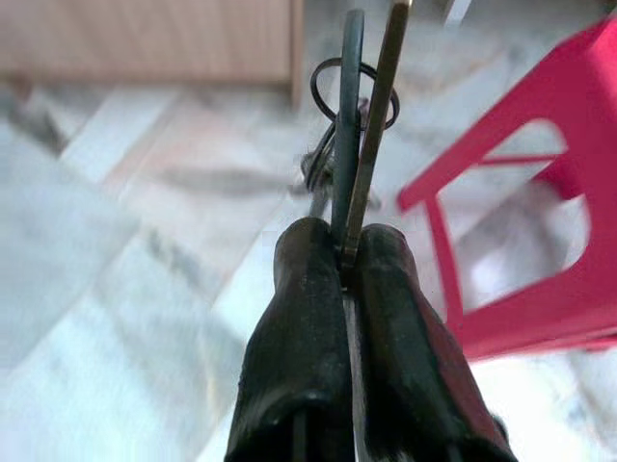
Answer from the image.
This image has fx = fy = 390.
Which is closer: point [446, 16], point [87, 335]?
point [87, 335]
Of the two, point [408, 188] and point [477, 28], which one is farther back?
point [477, 28]
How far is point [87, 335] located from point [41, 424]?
5.5 inches
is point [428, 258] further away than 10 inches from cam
yes
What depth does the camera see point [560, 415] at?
24.8 inches
